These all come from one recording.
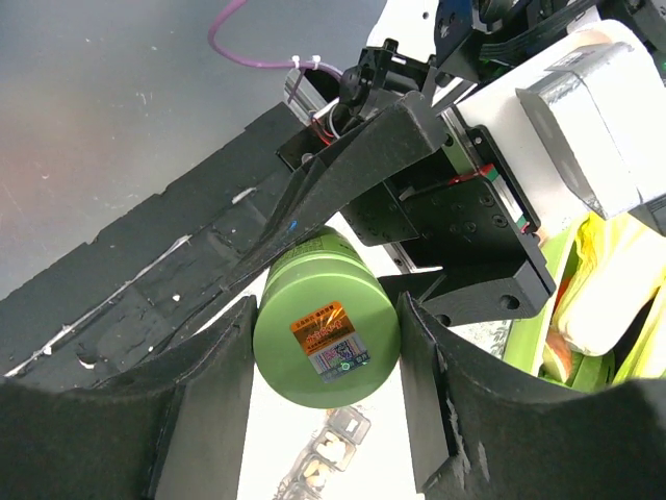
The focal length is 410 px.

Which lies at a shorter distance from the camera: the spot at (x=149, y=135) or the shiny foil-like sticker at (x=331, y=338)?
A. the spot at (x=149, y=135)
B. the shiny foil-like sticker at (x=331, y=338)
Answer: B
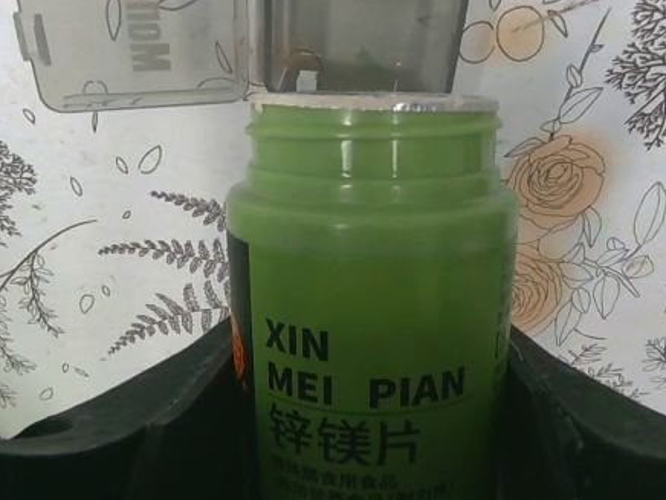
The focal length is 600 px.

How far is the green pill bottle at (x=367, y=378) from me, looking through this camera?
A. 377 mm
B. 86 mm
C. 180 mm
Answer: B
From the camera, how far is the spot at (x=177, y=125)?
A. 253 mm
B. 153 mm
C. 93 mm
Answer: B
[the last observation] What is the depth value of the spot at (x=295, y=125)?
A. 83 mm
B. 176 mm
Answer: A
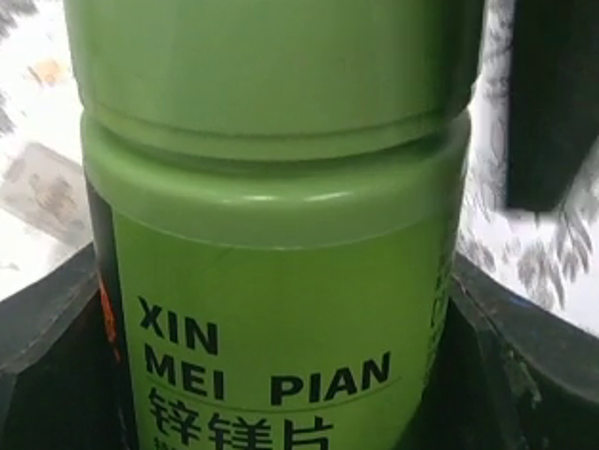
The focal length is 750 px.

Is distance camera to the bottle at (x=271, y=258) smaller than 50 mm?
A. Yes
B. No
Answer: B
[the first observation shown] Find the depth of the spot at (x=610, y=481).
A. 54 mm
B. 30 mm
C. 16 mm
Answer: B
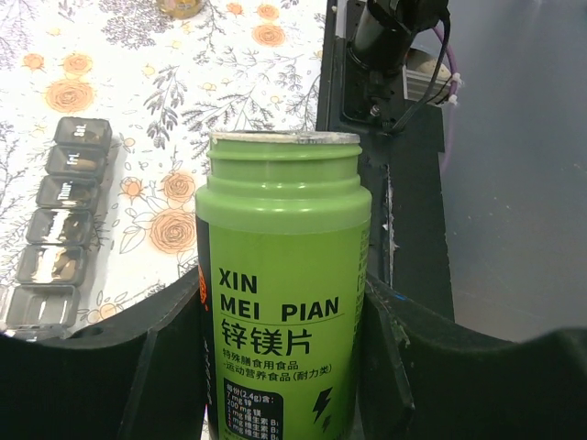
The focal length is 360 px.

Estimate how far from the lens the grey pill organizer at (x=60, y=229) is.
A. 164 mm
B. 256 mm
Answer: B
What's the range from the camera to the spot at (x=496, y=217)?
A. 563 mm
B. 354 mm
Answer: B
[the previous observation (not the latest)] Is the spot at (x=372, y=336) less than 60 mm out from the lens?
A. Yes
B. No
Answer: B
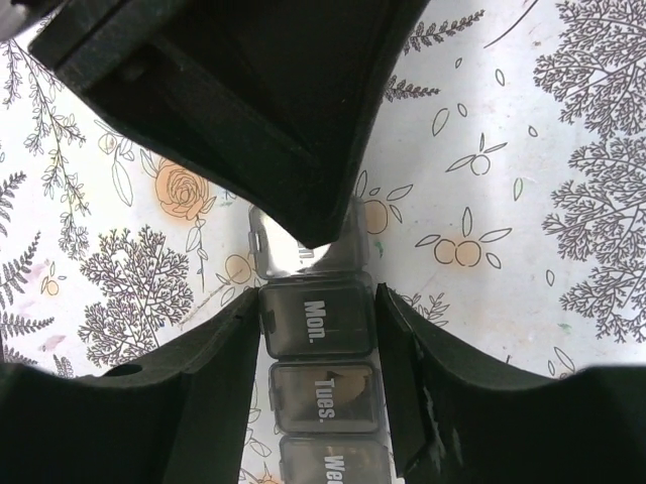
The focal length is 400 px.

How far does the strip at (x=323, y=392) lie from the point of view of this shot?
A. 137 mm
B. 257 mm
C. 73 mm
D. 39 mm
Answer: A
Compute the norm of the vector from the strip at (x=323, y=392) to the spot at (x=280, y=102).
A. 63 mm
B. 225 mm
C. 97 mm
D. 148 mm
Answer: C
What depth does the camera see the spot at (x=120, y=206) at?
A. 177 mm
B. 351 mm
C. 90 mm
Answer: A
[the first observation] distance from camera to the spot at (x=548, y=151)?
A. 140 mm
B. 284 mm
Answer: A
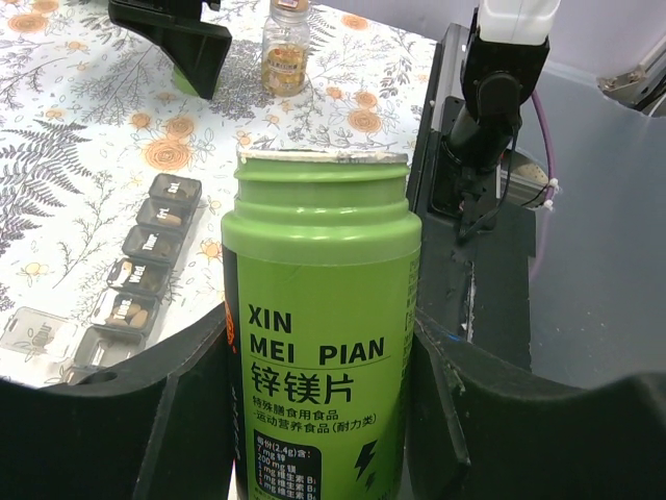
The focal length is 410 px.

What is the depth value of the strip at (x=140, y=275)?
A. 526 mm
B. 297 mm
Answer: B
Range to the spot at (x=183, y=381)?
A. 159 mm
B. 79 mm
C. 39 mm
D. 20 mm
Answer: B
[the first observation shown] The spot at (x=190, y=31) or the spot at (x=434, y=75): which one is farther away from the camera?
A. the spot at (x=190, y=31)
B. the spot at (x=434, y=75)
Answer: A
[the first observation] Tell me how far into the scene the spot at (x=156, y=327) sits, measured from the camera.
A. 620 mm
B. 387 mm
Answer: B
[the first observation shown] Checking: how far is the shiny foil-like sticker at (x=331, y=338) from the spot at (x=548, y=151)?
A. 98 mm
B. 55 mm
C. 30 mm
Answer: A
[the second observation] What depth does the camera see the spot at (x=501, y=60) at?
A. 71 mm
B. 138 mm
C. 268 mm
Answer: B
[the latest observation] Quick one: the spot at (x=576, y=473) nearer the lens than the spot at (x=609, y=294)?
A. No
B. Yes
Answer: B
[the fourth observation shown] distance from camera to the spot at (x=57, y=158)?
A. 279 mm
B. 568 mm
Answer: A
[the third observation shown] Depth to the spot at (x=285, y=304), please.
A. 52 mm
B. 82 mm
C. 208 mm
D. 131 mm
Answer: B
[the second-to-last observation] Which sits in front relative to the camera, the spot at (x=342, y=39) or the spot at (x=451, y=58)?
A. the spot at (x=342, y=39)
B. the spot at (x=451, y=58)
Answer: A
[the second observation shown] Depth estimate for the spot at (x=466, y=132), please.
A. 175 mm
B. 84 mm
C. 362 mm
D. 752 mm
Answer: B
